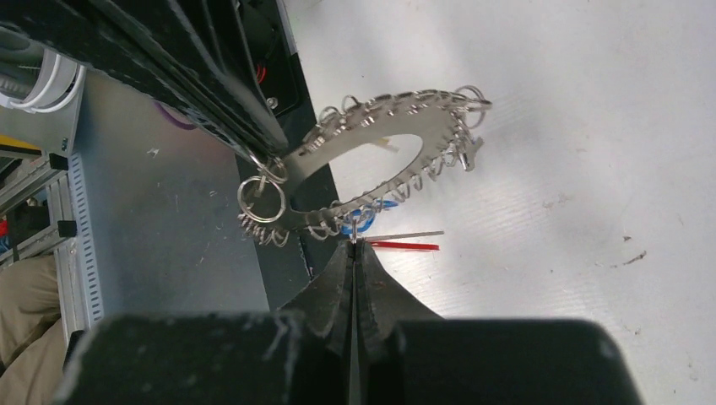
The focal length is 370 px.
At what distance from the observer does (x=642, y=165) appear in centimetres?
27.9

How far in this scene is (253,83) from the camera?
0.16 meters

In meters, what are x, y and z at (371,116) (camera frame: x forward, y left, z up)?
(0.161, -0.006, 0.040)

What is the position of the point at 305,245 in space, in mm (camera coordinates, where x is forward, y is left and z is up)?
(414, 60, -45)

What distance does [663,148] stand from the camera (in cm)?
27.4

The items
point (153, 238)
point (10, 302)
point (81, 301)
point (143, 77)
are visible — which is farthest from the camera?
point (10, 302)

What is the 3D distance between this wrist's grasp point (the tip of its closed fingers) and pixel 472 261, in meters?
0.21

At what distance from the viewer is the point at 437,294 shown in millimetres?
344

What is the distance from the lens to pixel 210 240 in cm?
48.2

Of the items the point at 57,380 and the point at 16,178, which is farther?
the point at 16,178

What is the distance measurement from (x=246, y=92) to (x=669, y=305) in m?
0.32

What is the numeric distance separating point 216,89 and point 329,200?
0.911ft

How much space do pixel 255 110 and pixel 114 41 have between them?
0.159 ft

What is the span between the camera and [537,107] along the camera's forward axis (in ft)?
1.03

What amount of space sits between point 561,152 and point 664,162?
70mm

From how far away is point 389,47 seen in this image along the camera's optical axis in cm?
38.1

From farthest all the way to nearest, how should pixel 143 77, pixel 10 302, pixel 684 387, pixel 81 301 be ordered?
pixel 10 302
pixel 81 301
pixel 684 387
pixel 143 77

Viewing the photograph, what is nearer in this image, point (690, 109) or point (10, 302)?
point (690, 109)

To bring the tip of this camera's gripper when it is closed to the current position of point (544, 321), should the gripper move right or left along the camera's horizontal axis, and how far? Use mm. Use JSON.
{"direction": "right", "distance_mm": 18}

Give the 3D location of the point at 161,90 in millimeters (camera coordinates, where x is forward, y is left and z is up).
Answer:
(123, 67, 39)

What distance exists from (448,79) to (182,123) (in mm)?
378

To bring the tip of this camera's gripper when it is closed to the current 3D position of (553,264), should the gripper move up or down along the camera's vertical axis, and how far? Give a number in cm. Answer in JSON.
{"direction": "down", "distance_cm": 3.1}

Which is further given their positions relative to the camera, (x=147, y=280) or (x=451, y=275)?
(x=147, y=280)

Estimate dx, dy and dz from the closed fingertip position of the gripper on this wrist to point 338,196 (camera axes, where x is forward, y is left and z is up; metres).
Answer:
(0.249, 0.021, 0.028)

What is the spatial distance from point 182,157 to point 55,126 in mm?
316

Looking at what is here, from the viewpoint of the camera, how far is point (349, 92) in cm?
40.0

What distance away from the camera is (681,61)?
272mm
